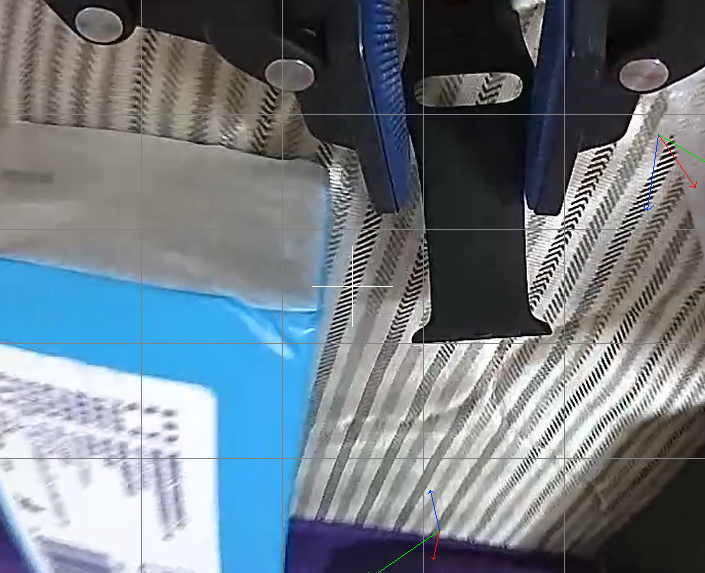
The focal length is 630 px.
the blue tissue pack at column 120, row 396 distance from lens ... 11.7 cm
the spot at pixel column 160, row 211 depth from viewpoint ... 12.0 cm
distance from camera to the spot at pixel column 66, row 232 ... 11.0 cm
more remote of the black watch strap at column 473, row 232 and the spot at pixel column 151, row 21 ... the black watch strap at column 473, row 232
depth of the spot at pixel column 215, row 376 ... 11.3 cm
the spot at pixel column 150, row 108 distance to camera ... 14.5 cm
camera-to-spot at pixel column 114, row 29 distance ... 7.5 cm
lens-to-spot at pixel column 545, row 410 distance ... 19.7 cm
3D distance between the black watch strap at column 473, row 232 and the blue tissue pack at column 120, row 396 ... 8.0 cm
